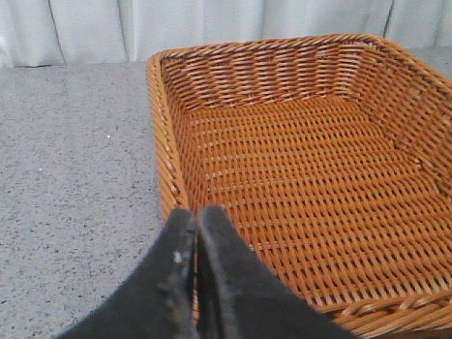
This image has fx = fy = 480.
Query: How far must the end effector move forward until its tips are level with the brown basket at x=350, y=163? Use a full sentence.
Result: Measured along the approach axis, the fingertips are short of the brown basket at x=350, y=163 by 25 centimeters.
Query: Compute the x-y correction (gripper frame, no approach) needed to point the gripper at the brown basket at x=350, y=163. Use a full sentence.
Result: To center the brown basket at x=350, y=163 on the tool axis, the gripper moves 13 centimeters to the right and 9 centimeters down.
